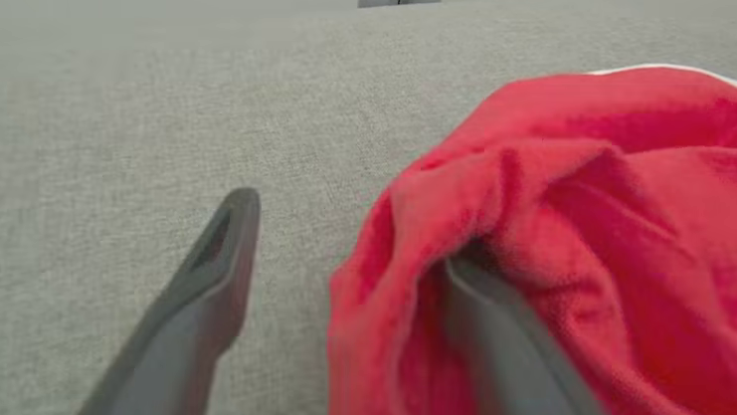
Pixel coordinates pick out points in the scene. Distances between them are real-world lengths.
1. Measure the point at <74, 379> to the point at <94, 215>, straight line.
~5.6 cm.
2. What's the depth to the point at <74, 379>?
~12.4 cm.
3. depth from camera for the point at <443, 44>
~25.0 cm.
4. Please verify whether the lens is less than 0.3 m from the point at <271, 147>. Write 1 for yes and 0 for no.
1
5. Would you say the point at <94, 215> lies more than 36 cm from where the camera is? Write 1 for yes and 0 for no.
0
